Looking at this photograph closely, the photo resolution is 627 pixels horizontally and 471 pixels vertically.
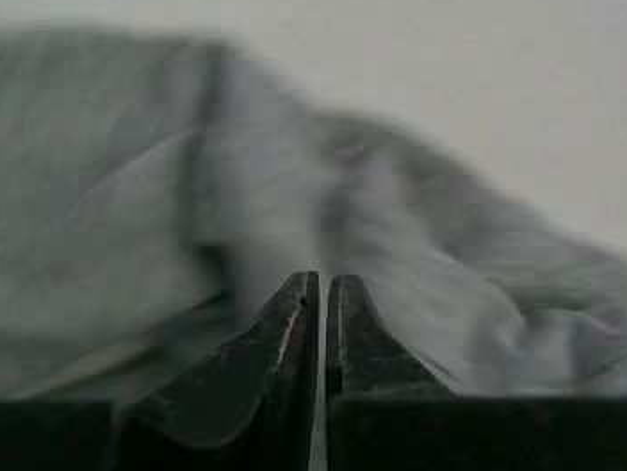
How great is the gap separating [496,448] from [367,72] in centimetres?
22.1

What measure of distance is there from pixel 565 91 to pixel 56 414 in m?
0.275

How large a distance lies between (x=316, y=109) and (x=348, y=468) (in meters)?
0.208

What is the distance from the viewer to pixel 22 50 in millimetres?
204

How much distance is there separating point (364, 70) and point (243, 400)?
0.180 metres

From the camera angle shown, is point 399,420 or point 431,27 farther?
point 431,27

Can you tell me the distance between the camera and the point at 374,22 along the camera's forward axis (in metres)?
0.247

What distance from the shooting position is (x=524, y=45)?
0.272 m

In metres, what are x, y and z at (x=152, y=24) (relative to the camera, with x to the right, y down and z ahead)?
(-0.050, -0.065, 0.217)

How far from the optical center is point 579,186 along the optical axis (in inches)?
10.78

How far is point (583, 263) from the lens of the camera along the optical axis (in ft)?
0.869

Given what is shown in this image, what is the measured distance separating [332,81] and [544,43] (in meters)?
0.098

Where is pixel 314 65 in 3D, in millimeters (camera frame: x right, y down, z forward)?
(1, -58, 236)

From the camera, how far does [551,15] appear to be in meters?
0.279

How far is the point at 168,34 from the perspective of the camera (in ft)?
0.717

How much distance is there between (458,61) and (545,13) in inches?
2.03

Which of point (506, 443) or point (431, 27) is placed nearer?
point (506, 443)

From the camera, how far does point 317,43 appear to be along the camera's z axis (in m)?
0.237

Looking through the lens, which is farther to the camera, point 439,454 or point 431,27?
point 431,27

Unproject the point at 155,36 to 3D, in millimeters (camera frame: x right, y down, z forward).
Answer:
(-49, -62, 217)

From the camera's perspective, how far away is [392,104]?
24.6 cm
